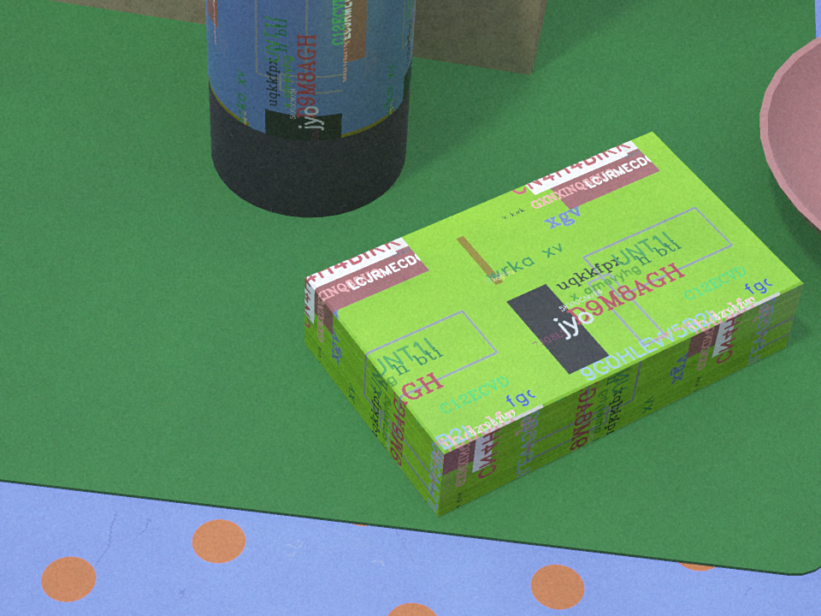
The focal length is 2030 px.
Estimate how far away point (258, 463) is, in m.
0.686
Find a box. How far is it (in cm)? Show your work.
Position in the image: (546, 318)
Edge pixels: (353, 406), (738, 218)
Apparent span = sqrt((738 - 353)**2 + (406 - 218)**2) = 428 px
Physical span ~ 15.4 cm
Depth = focal length * physical span / apparent span = 2030 * 15.4 / 428 = 73.0 cm
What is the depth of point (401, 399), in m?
0.662
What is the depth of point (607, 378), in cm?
67.4
